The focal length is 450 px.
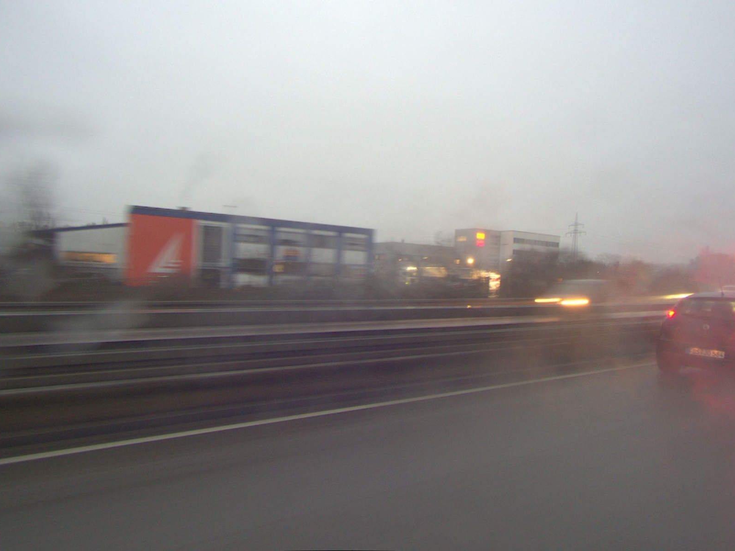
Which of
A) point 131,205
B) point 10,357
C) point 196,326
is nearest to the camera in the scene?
point 10,357

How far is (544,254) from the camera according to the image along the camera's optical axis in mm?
32705

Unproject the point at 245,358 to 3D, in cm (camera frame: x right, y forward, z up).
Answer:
(-156, 572, -102)

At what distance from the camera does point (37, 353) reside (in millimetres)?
4610

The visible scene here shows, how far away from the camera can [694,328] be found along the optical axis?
6.55m

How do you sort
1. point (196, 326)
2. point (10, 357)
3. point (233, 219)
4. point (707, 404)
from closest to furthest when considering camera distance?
point (10, 357), point (196, 326), point (707, 404), point (233, 219)

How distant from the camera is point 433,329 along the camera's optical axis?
813 centimetres

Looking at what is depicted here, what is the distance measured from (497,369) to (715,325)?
2.97 metres

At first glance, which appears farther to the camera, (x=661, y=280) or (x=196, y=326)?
(x=661, y=280)

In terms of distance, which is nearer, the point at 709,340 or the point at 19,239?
the point at 709,340

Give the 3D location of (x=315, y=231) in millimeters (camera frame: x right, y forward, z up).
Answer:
(-5663, 48912, 4638)

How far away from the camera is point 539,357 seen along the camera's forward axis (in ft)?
28.3

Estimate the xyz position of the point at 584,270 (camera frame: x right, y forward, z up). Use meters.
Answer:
(16.63, 35.85, 0.37)

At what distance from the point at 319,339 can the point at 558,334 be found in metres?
5.53

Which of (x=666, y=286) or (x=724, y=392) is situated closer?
(x=724, y=392)

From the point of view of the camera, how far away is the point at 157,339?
5.83 meters

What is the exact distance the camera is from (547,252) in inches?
1287

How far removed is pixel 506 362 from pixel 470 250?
5273 cm

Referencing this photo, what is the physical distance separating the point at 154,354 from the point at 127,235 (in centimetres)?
3963

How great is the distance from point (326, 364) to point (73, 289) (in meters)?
15.2

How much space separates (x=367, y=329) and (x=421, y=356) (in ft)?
3.86

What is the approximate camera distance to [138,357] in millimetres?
5078

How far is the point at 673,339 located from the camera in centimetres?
665
